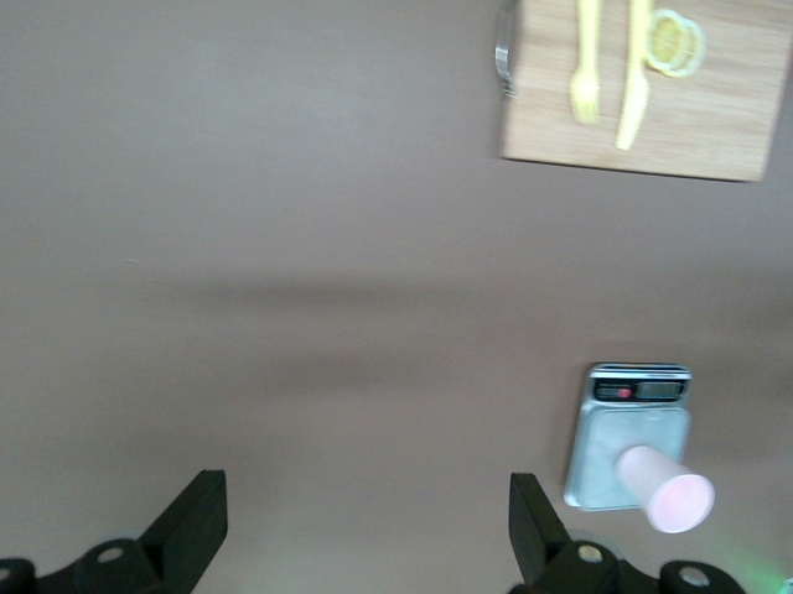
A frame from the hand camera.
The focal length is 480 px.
[request] Would you mind estimating how wide the cup at pixel x=675, y=498 is (centimeters)? Roughly is fine.
[reply] 7 centimeters
